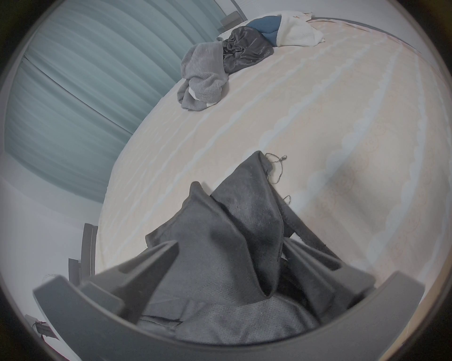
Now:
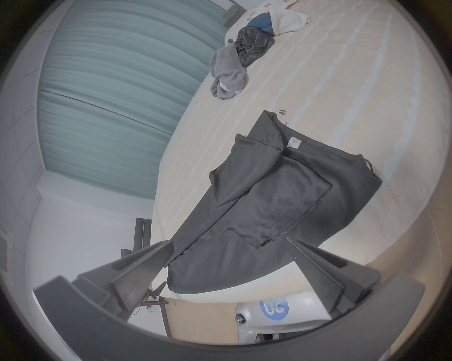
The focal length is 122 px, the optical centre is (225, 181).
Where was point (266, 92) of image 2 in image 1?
[254, 117]
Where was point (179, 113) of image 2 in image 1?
[145, 112]
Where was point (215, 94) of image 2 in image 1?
[180, 101]
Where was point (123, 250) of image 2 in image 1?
[70, 260]
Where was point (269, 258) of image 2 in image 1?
out of view
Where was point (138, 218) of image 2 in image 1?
[86, 224]
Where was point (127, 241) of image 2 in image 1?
[74, 251]
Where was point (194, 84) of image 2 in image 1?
[167, 83]
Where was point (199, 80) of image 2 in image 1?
[175, 79]
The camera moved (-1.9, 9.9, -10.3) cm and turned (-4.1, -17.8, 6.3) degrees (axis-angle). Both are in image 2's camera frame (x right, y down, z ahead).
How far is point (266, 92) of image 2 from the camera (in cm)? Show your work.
In image 1: (254, 117)
Lens distortion: too large to triangulate
Estimated depth ≈ 24.0 cm
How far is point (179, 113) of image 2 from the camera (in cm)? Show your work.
In image 1: (145, 112)
Lens distortion: too large to triangulate
Estimated depth ≈ 137.3 cm
